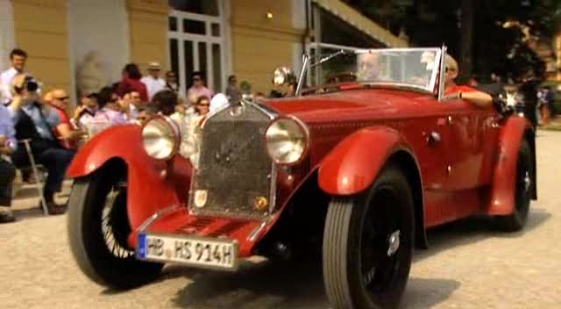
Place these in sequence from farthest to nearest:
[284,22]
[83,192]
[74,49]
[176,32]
[284,22], [176,32], [74,49], [83,192]

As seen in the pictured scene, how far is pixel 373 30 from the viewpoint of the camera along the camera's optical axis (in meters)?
24.5

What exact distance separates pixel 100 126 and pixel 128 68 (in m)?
2.03

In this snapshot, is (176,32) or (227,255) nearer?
(227,255)

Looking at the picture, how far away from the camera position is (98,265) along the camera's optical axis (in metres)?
4.93

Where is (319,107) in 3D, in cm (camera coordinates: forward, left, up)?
(501, -25, 30)

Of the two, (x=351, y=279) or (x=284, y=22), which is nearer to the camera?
(x=351, y=279)

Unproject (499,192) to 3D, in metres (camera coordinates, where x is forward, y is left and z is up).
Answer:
(6.74, -1.86, -0.32)

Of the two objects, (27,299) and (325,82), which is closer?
(27,299)

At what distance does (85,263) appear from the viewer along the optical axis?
4.87 m

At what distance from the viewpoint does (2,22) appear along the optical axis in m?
11.2

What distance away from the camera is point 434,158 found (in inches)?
228

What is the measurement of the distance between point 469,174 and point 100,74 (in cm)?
829

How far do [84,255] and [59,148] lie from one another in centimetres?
399

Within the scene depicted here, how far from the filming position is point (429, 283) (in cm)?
527

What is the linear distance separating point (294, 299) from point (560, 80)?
1602 inches

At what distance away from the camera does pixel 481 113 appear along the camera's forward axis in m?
6.68

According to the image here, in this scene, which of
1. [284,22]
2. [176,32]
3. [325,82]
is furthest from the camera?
[284,22]

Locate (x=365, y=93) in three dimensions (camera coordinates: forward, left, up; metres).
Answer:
(5.96, -0.63, 0.46)

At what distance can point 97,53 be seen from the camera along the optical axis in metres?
13.4

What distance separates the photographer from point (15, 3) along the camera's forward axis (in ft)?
37.3

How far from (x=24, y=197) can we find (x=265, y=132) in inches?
223

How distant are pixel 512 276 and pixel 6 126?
211 inches
